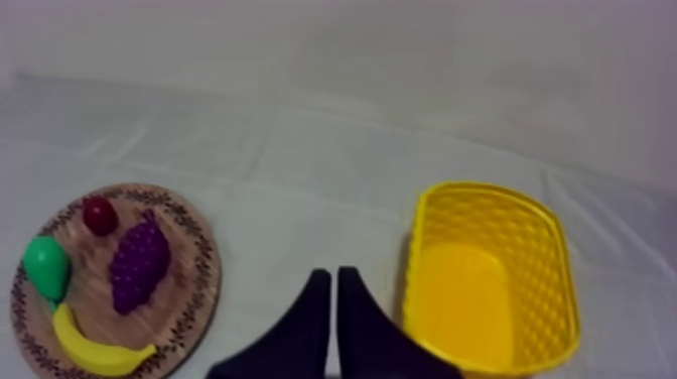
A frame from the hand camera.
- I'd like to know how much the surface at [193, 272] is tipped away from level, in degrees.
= 6
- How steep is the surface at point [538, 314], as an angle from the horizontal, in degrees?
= 76
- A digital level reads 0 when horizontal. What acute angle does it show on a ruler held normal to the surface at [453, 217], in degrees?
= 4
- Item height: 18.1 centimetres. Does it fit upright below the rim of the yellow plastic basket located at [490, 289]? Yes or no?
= no
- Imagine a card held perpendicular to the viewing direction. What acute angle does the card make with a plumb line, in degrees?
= 49
